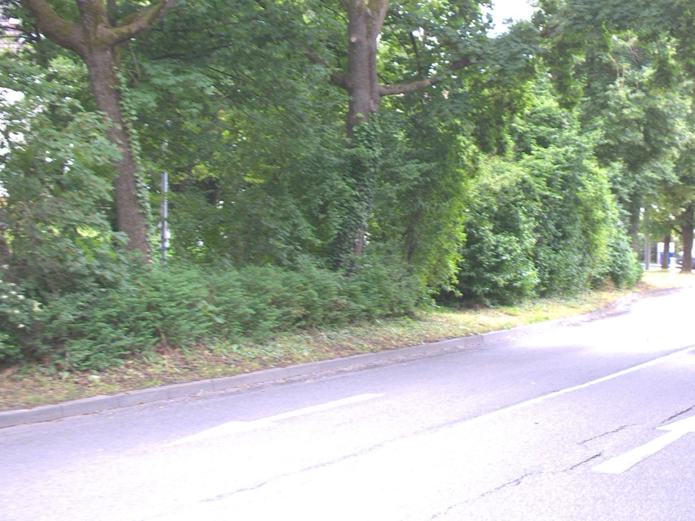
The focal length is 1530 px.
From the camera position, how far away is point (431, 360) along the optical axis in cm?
2155

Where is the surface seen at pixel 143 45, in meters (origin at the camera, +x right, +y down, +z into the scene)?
(-2.80, -2.93, 20.93)

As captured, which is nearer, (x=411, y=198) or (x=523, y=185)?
(x=411, y=198)

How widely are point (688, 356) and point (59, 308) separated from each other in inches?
425

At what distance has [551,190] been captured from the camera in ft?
110

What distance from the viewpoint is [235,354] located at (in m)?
18.2

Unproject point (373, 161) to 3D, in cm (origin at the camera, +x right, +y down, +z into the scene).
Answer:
(41, -157, 2428)

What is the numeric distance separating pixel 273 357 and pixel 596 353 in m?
6.28

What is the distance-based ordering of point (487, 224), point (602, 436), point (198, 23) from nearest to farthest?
1. point (602, 436)
2. point (198, 23)
3. point (487, 224)

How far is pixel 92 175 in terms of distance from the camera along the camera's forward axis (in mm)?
16735

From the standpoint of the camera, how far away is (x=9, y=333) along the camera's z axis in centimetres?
1470

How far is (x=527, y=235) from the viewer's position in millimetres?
32670

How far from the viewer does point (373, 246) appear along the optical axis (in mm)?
24533

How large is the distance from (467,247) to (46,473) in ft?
61.7

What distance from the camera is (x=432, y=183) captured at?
2631 centimetres

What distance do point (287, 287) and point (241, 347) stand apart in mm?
2170

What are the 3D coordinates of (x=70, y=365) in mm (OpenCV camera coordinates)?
(-2814, 1061, 15492)

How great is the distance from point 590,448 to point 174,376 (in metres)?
5.66

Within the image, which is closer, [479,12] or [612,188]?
[479,12]

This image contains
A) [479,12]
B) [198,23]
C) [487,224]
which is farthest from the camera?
[487,224]

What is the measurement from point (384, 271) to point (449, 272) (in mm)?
5679

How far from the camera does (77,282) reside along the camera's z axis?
15.8 m

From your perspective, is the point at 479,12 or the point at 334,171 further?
the point at 479,12
